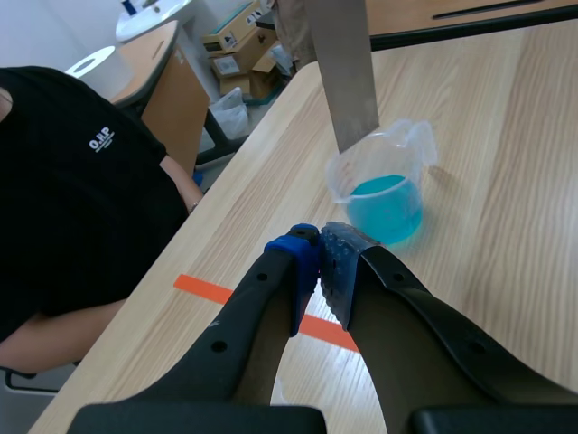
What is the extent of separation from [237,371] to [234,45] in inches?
89.69

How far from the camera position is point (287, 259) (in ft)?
0.330

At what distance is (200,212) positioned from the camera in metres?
0.544

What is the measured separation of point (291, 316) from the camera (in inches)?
4.24

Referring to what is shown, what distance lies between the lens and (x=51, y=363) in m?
0.556

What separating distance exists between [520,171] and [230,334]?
0.402m

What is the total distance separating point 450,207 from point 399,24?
48.9 centimetres

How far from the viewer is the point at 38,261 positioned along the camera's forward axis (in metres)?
0.551

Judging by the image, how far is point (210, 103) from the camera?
7.351ft

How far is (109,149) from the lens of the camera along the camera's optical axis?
2.210ft

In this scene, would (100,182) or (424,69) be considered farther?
(100,182)

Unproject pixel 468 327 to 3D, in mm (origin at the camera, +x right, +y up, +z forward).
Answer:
(36, -21, 72)

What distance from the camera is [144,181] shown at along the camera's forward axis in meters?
0.704

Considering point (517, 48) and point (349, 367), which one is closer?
point (349, 367)

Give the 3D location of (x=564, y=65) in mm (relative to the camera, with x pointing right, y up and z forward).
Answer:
(350, 204, 452)

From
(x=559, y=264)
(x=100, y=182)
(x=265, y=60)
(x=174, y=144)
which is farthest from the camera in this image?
(x=265, y=60)

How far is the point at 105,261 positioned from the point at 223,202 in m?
0.250

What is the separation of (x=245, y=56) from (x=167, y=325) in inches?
78.87

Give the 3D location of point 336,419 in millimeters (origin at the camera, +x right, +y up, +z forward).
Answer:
(37, -159, 287)

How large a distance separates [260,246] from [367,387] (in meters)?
0.215

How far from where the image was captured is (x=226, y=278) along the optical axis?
0.436 meters

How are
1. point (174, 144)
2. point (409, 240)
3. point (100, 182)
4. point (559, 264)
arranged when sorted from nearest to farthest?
point (559, 264)
point (409, 240)
point (100, 182)
point (174, 144)

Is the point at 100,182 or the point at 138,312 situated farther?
the point at 100,182
